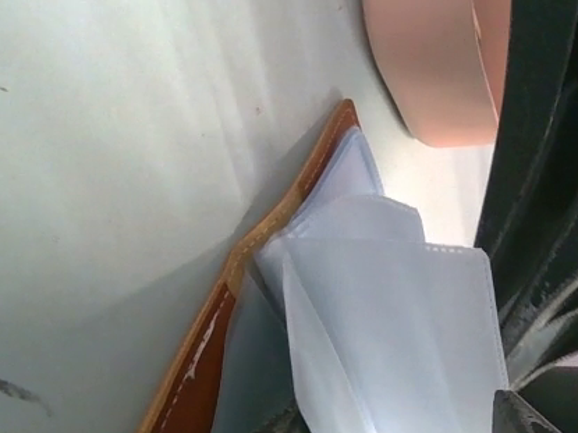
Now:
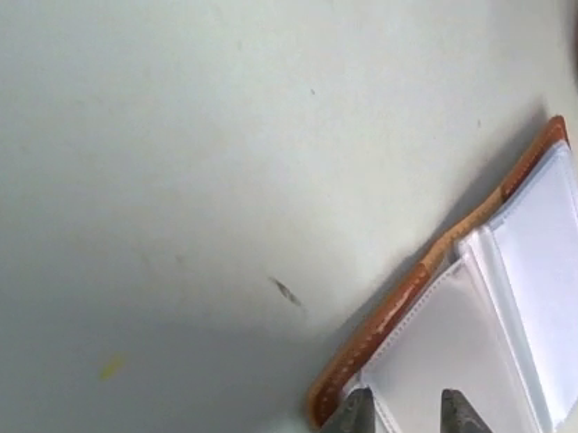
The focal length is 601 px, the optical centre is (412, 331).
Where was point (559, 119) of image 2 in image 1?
[348, 102]
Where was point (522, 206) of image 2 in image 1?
[322, 206]
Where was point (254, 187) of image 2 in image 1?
out of view
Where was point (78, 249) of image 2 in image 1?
out of view
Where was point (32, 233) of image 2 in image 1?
out of view
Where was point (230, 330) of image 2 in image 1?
out of view
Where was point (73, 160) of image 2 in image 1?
out of view
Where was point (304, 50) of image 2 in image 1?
out of view
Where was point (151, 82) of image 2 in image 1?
out of view
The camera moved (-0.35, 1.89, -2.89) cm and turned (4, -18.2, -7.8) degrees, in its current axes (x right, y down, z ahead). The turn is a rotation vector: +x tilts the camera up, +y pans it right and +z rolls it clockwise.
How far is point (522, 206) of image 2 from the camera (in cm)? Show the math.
Same point in image 1: (322, 206)
Lens distortion: small
Without the rotation = (322, 206) rotated by (-4, 18.2, 7.8) degrees = (529, 251)
Shift in y = 251 - 206 = 45 px
Pixels from centre = 251 - 331 = -80 px
Depth = (focal length · move down - pixels from centre · move ahead) / shift = (601 · 1.89 - (-80) · (-2.89)) / 45 = (1135.89 - 231.2) / 45 = 904.69 / 45 = 20.1 cm
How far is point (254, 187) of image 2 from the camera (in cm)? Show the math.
Same point in image 1: out of view, so can't triangulate
Estimated depth ≈ 13.0 cm
